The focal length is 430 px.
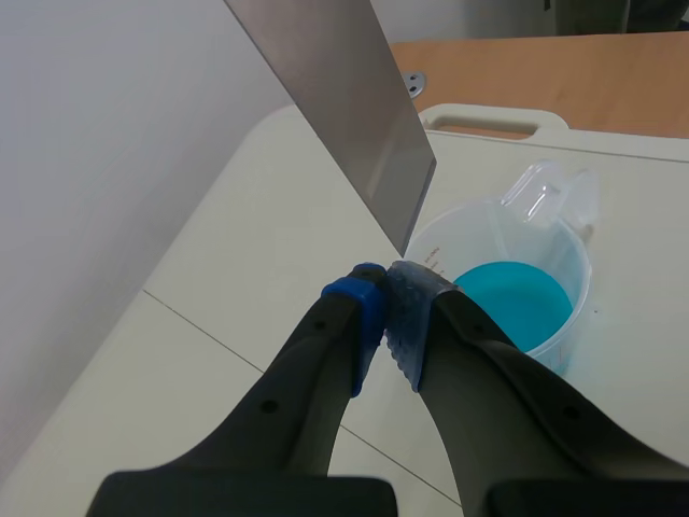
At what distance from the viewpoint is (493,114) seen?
0.369 metres

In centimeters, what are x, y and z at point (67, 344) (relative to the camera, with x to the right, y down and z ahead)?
(-37.3, 10.3, 55.7)

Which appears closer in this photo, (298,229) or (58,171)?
(298,229)

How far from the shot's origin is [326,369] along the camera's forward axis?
0.082m

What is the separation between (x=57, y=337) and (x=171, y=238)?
196 mm

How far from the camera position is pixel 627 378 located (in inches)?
8.94

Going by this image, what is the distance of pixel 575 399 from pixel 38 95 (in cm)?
59.1

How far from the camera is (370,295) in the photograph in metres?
0.112

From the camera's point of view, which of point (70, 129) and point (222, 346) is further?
point (70, 129)

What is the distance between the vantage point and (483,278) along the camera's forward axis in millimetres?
268

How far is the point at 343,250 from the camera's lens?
1.186ft

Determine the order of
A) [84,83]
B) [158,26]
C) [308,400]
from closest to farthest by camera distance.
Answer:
[308,400] < [84,83] < [158,26]

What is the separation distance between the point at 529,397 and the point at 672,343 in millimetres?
215

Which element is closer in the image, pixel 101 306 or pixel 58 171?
pixel 58 171

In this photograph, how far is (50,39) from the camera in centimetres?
46.2

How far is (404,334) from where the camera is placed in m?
0.118

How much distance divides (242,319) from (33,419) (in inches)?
15.53

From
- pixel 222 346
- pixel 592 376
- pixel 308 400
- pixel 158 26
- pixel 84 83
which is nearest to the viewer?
pixel 308 400

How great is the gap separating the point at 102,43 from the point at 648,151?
0.573 m

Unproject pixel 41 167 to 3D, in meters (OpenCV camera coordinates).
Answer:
(-0.355, -0.115, 0.485)

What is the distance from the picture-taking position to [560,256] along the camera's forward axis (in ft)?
0.739

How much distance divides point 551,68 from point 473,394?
2.298 ft

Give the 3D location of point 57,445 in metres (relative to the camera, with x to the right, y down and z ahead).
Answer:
(-0.282, 0.174, 0.407)
